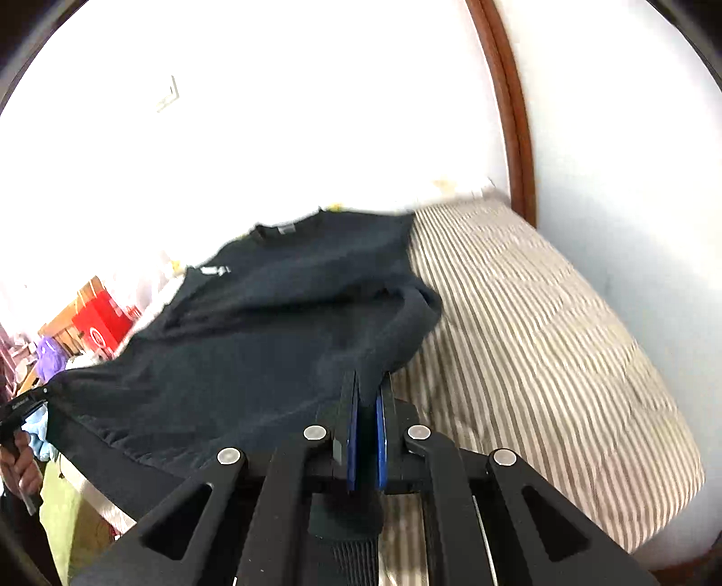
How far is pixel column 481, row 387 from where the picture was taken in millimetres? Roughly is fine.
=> 235 millimetres
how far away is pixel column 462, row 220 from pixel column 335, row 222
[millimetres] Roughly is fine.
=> 266 millimetres
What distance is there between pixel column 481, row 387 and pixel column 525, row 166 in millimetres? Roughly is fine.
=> 574 millimetres
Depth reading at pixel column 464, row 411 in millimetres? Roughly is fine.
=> 219 millimetres
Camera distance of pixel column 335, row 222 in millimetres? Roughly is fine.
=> 581 millimetres
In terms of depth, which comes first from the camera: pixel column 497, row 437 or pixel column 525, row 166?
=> pixel column 497, row 437
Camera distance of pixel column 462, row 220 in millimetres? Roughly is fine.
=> 519 millimetres
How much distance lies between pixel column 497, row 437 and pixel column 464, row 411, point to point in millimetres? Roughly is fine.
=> 38 millimetres
